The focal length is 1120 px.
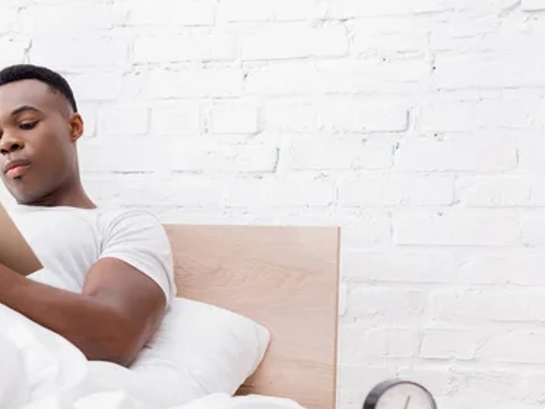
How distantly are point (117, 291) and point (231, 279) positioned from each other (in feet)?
1.27

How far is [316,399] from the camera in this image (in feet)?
6.45

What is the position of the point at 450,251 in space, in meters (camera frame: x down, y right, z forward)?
(0.09, 0.34, 2.13)

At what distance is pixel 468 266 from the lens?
212 cm

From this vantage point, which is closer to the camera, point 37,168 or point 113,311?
point 113,311

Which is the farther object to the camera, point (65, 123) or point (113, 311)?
point (65, 123)

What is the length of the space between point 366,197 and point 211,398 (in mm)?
744

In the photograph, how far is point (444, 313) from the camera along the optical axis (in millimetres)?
2126

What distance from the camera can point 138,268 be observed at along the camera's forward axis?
1789 mm

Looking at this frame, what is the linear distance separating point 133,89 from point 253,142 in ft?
0.94

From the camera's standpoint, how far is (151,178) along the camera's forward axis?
2306 millimetres

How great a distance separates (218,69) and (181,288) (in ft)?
1.55

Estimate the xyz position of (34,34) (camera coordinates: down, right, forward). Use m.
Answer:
(-0.37, -0.51, 2.40)

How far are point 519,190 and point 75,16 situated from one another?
99 centimetres

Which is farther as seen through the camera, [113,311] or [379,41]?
[379,41]

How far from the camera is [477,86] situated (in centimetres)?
213

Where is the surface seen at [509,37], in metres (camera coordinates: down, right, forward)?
(-0.31, 0.44, 2.12)

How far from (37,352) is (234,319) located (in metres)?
0.57

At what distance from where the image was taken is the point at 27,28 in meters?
2.40

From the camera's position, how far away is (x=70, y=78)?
236cm

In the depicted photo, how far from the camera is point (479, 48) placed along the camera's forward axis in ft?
6.99
